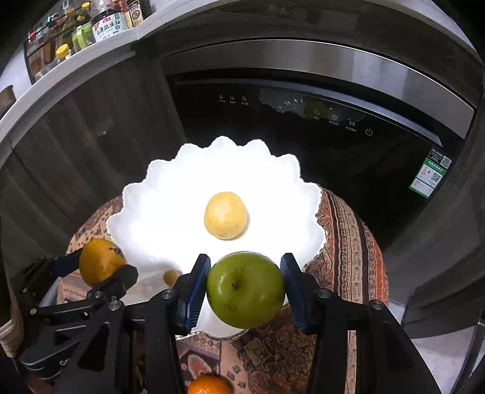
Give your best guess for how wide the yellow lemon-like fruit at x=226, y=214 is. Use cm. About 5.3cm
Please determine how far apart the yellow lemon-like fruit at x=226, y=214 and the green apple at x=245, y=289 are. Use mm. About 138mm
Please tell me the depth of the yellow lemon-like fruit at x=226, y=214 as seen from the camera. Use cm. About 21.8cm
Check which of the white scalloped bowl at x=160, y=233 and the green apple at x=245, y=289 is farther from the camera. The white scalloped bowl
